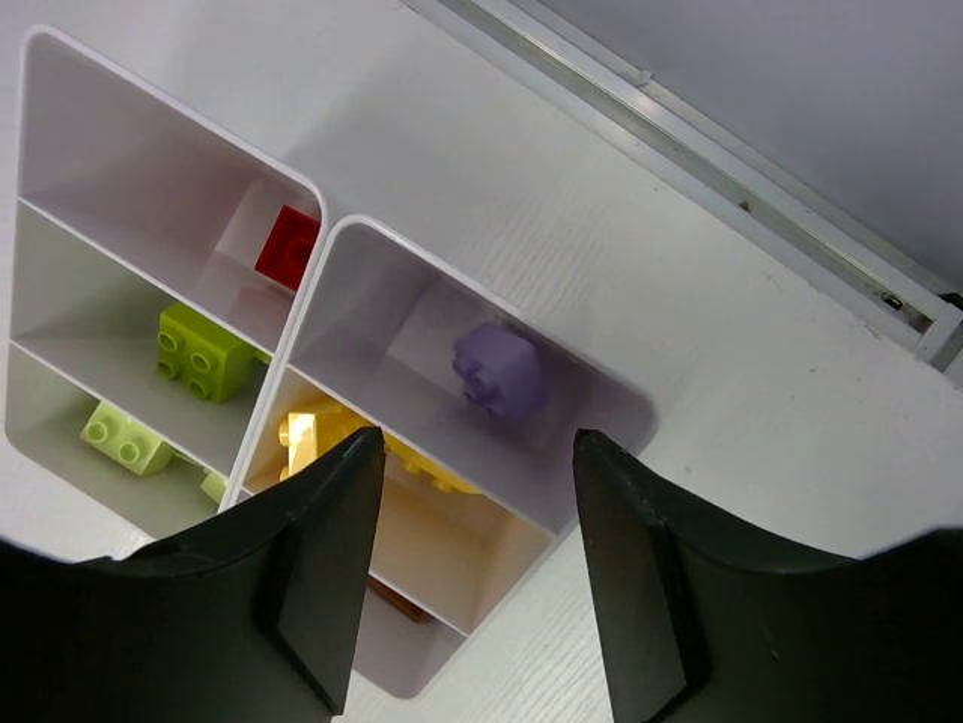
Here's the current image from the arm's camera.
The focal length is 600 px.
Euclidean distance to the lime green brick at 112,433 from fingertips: 177 mm.
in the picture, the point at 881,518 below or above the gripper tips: Below.
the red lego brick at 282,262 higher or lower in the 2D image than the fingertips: Higher.
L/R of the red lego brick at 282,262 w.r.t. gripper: Left.
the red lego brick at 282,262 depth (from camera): 262 mm.
